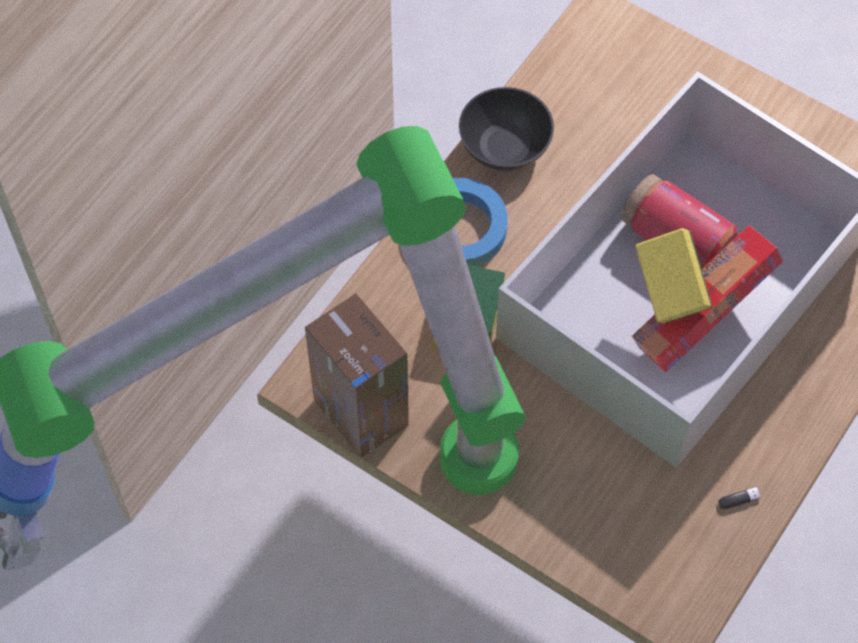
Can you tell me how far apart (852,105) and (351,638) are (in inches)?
52.67

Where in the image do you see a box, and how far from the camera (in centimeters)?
(724, 295), 205.0 centimeters

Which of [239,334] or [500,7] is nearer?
[239,334]

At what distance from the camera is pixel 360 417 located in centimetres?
195.4

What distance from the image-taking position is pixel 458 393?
183.5 centimetres

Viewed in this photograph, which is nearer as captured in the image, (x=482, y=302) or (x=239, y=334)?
(x=482, y=302)

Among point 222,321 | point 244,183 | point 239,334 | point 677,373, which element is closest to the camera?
point 222,321

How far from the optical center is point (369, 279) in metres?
2.15

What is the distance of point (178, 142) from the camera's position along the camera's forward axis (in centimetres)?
234.0

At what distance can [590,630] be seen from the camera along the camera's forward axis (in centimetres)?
282.5

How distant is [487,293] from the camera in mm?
2103

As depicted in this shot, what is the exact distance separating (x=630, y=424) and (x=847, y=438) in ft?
3.44

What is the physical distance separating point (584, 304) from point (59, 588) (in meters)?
1.14

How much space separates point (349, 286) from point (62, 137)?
0.37m

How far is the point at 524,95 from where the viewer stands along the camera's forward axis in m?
2.23

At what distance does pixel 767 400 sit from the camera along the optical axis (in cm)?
208.2

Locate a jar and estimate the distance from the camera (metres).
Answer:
[676,212], 2.112 metres

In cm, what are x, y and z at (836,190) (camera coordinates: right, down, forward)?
(47.7, -15.4, 212.7)

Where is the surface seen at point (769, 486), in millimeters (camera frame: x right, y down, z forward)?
(382, 185, 2032)
